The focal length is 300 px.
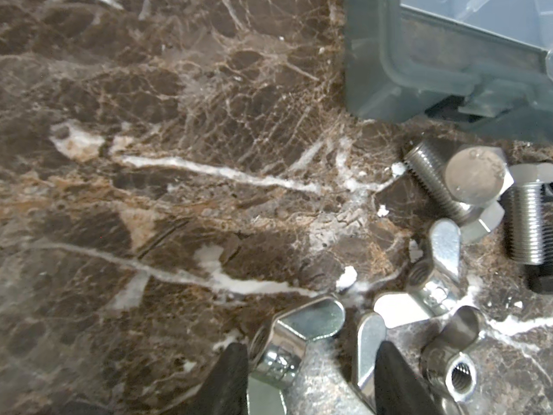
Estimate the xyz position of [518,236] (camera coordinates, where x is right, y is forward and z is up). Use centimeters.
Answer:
(12.9, 14.5, -1.4)

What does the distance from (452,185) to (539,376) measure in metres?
0.119

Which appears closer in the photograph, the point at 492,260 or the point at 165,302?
the point at 165,302

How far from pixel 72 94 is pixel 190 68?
4.4cm

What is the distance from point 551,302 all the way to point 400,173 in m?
0.118

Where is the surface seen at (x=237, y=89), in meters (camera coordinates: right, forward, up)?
(-0.017, 0.133, 0.050)

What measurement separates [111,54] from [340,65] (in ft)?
0.330

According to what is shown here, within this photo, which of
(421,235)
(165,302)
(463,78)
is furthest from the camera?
(421,235)

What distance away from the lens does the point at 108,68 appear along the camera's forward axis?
123 millimetres

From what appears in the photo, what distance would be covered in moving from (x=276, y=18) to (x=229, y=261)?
108 millimetres

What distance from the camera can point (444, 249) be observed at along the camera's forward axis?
0.423ft

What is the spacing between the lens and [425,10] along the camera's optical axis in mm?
149

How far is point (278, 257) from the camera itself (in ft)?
0.424

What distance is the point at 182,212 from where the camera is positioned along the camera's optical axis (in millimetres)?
124

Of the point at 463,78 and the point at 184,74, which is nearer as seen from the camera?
the point at 463,78

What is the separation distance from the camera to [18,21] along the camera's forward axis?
0.119m

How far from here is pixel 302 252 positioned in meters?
0.131

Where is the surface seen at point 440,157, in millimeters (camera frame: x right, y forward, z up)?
(80, 134, 23)

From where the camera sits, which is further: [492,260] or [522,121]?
[492,260]

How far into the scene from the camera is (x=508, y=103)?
0.109 m

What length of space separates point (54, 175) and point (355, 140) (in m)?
0.123

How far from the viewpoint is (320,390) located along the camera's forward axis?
127 millimetres

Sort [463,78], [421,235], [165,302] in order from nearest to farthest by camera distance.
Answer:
[463,78] < [165,302] < [421,235]
